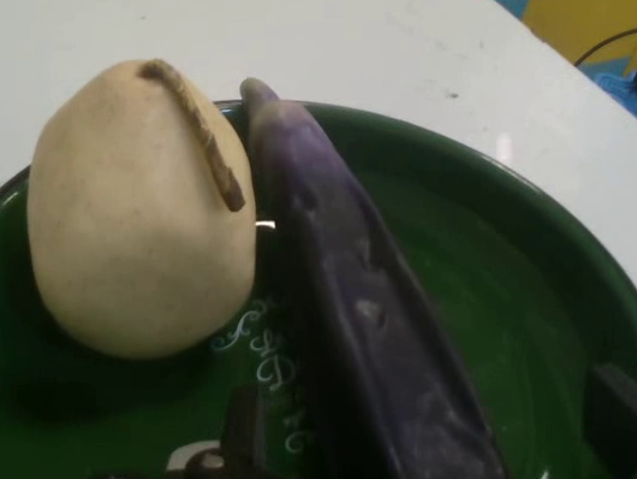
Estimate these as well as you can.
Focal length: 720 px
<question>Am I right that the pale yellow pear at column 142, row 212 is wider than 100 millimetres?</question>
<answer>No.</answer>
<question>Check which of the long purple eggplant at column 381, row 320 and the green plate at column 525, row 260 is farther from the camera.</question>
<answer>The green plate.</answer>
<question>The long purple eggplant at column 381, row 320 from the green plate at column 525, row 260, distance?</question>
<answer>~8.4 centimetres.</answer>
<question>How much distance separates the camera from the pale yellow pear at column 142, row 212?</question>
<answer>~18.6 centimetres.</answer>
